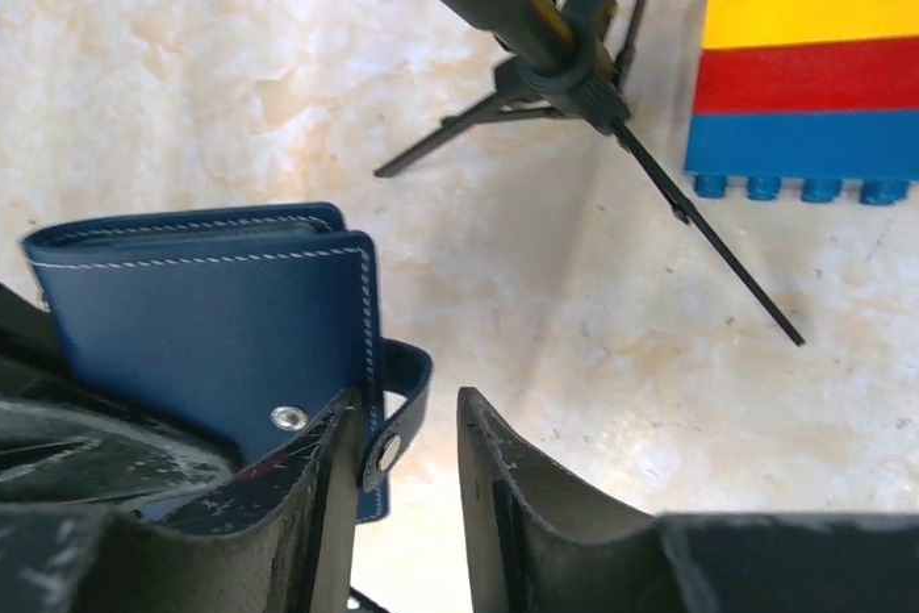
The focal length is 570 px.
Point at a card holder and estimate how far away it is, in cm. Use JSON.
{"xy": [213, 303], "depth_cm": 13.0}
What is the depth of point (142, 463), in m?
0.15
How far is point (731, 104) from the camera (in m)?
0.17
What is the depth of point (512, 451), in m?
0.10
